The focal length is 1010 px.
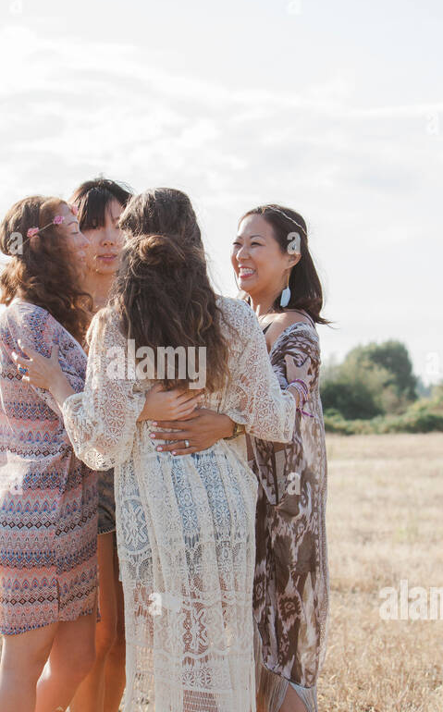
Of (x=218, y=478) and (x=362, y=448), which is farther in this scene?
(x=362, y=448)

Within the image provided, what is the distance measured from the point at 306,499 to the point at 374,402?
49.8 metres

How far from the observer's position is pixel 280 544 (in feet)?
12.5

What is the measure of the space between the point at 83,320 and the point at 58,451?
1.73 feet

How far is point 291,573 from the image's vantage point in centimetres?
380

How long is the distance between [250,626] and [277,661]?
30 cm

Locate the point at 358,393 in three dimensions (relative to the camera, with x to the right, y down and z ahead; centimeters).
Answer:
(707, 196, 5294)

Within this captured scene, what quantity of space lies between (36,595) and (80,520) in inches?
13.2

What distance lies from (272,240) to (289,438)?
2.61 ft

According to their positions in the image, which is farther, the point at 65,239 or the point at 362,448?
the point at 362,448

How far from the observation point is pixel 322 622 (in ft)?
12.7

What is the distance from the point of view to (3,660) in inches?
149

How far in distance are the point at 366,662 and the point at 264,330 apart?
2.91 m

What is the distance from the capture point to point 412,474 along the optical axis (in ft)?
69.0

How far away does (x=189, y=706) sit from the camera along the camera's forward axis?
3485mm

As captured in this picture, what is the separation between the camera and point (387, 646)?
20.9ft

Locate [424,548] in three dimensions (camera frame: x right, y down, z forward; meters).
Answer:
(2.22, 2.12, 11.18)

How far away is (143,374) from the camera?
339 centimetres

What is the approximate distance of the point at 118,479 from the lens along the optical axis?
3614 millimetres

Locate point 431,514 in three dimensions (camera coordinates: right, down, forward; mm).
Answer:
(2930, 2223, 14256)
